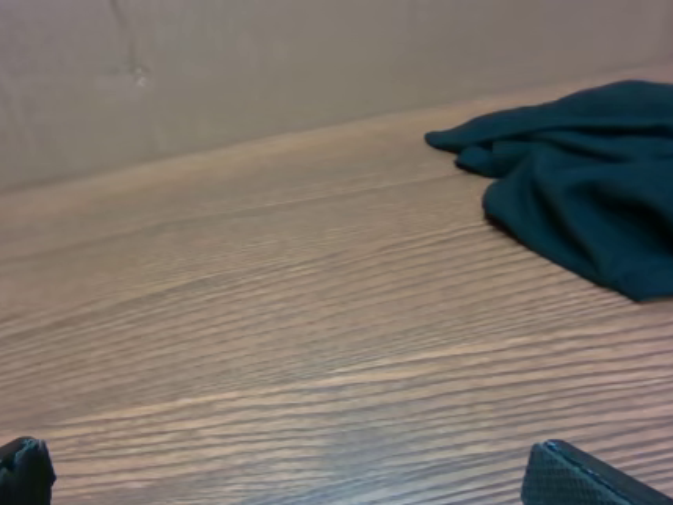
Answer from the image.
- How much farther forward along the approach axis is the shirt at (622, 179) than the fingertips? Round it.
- 10in
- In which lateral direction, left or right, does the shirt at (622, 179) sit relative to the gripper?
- Right
